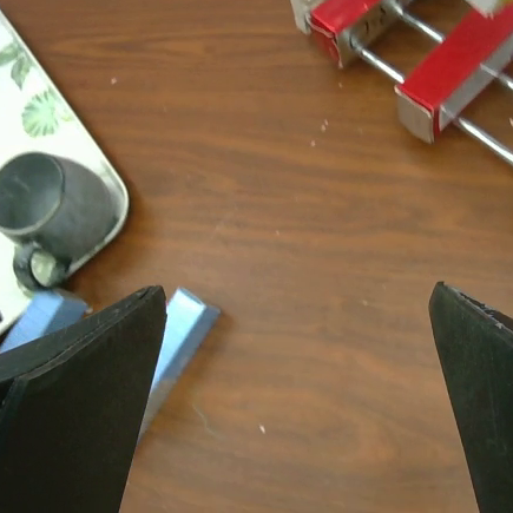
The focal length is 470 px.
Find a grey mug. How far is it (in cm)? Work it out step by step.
Position in the image: (70, 224)
Edges: (25, 153), (75, 260)
Apparent span = √((75 - 25)² + (260 - 153)²) = 118 px
Actual span ≈ 10.9 cm
Depth = focal length · actual span / apparent span = 470 · 10.9 / 118 = 43.4 cm
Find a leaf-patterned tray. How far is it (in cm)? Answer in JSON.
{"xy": [12, 111], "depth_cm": 56.3}
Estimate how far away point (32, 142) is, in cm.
54.0
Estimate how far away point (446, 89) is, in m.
0.37
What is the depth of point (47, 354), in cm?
8.8
